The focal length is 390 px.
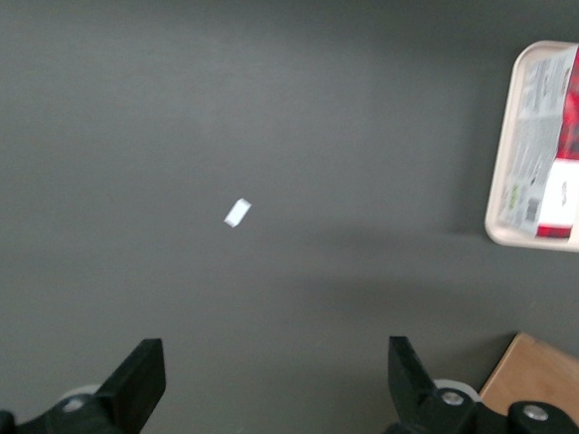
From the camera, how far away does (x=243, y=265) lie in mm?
544

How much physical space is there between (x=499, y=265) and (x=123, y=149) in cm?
54.3

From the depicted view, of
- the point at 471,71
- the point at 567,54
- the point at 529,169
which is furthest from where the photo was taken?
the point at 471,71

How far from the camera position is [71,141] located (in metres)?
0.523

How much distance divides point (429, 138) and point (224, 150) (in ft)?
0.899

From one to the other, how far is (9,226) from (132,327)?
22.0 centimetres

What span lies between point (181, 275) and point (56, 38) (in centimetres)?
34.8

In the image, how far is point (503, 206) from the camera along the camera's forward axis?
1.695 feet

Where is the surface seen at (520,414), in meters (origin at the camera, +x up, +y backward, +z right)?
(-0.049, -0.093, 0.057)

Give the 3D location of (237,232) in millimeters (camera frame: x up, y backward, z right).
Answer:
(-22, -537, -71)

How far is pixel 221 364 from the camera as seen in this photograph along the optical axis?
572 mm

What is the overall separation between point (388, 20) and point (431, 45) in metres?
0.064

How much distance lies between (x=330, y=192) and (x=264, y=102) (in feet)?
0.480

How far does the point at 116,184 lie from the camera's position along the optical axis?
1.742ft

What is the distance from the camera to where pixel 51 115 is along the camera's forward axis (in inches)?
20.38

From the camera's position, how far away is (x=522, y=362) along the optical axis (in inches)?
20.27

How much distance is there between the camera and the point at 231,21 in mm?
489

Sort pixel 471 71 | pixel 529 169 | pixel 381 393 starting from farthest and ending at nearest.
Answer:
pixel 381 393 → pixel 471 71 → pixel 529 169

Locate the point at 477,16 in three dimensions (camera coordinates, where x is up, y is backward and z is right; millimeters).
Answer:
(256, -481, 240)

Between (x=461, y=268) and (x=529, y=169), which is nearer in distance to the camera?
(x=529, y=169)

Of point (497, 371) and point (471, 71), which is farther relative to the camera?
point (497, 371)

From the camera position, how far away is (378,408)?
57.7 centimetres
